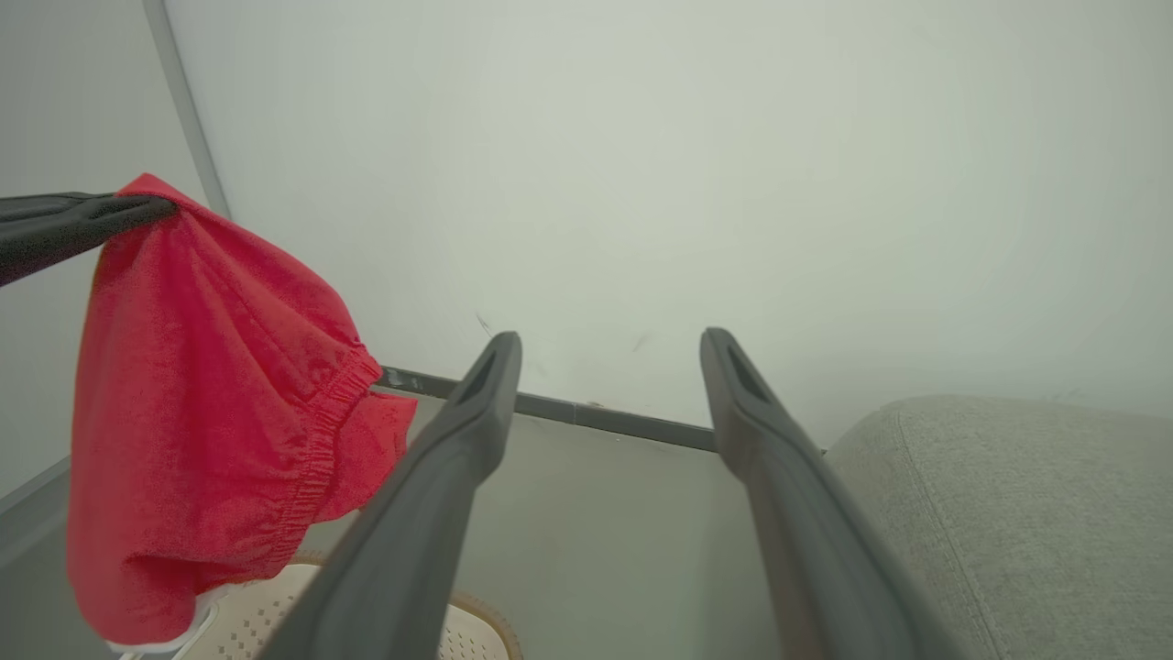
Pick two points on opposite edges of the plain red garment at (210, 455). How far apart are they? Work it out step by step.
Actual size ≈ 14.2 cm
Opposite edges: (89, 303), (291, 556)
Size in pixels = √((291 - 89)² + (556 - 303)²) = 324 px
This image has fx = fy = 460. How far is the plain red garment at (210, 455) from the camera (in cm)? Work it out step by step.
Distance from the camera = focal length × actual size / size in pixels = 460 × 14.2 / 324 = 20.2 cm
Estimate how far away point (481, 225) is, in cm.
67.8
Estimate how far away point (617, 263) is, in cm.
65.0
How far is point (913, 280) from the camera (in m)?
0.56
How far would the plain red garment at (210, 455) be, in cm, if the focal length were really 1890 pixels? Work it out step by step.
Distance from the camera = focal length × actual size / size in pixels = 1890 × 14.2 / 324 = 82.8 cm
